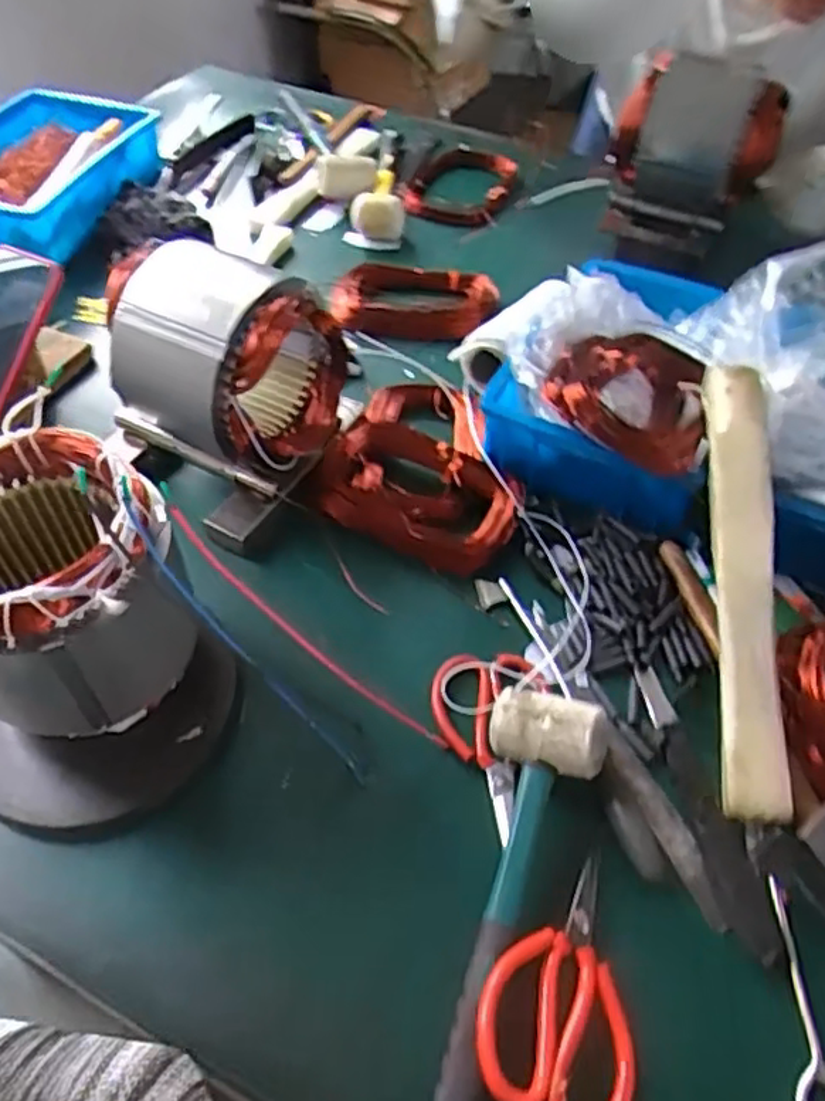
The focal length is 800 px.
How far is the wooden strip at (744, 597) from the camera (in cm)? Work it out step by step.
Opposite edges: (730, 366), (759, 821)
Real size: about 33.2 cm
Apparent size = sqrt((759 - 730)^2 + (821 - 366)^2) = 456 px
Distance = focal length * real size / apparent size = 800 * 33.2 / 456 = 58.2 cm
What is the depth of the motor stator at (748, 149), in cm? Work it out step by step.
Opposite edges: (620, 109), (778, 151)
Real size: about 20.9 cm
Apparent size = sqrt((778 - 620)^2 + (151 - 109)^2) = 163 px
Distance = focal length * real size / apparent size = 800 * 20.9 / 163 = 102.6 cm
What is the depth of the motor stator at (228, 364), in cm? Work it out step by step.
Opposite edges: (223, 252), (225, 476)
Real size: about 18.5 cm
Apparent size = sqrt((225 - 223)^2 + (476 - 252)^2) = 224 px
Distance = focal length * real size / apparent size = 800 * 18.5 / 224 = 66.1 cm
